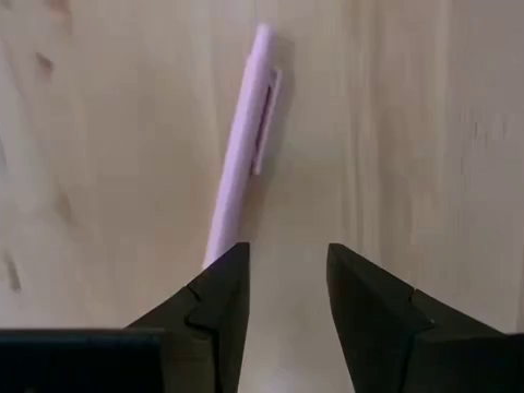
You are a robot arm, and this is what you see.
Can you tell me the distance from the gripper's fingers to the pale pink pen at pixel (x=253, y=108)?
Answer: I'd put it at 0.053 m.
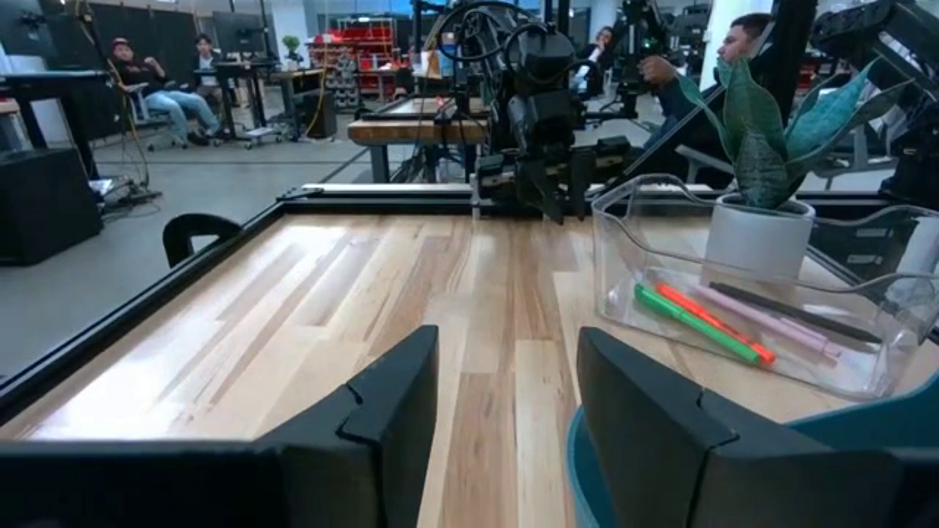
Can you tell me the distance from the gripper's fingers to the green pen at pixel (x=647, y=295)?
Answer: I'd put it at 0.387 m.
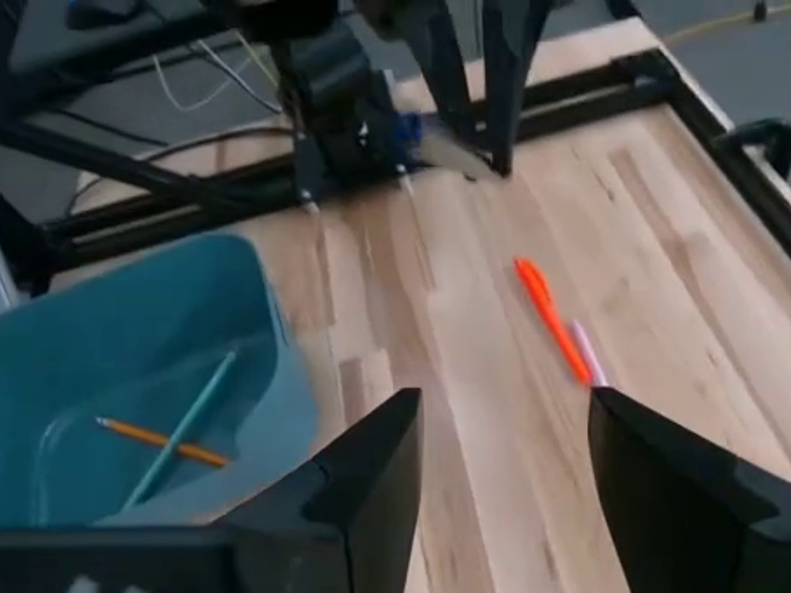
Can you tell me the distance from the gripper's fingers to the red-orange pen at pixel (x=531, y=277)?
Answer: I'd put it at 0.418 m.
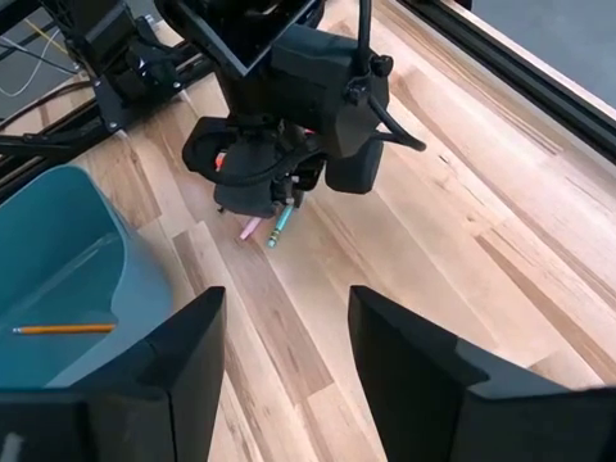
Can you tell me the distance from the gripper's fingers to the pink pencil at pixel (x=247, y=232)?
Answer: I'd put it at 0.358 m.
